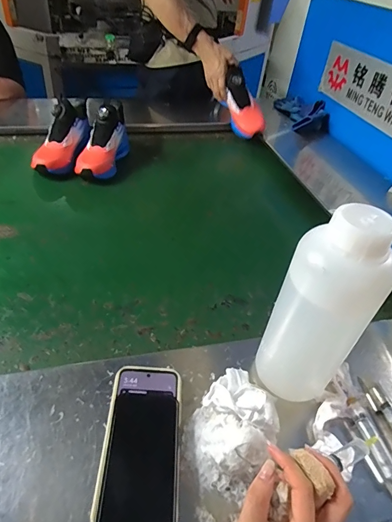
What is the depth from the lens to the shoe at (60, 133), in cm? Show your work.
Opposite edges: (84, 99), (51, 175)
Actual span across the line of sight ≈ 20.8 cm
Span in the image = √((84 − 51)² + (175 − 99)²) = 83 px
Focal length ≈ 360 px
Depth = focal length × actual span / span in the image = 360 × 20.8 / 83 = 90.2 cm
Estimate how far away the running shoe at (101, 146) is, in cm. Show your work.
Opposite edges: (121, 103), (88, 179)
Actual span across the line of sight ≈ 21.0 cm
Span in the image = √((121 − 88)² + (179 − 103)²) = 83 px
Depth = focal length × actual span / span in the image = 360 × 21.0 / 83 = 91.1 cm
